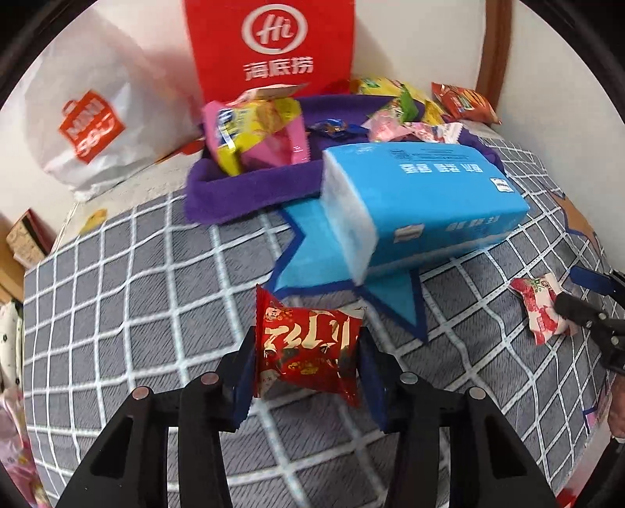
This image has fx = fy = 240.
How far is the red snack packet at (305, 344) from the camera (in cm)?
10.4
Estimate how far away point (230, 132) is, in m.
0.166
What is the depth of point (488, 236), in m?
0.150
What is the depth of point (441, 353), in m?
0.127
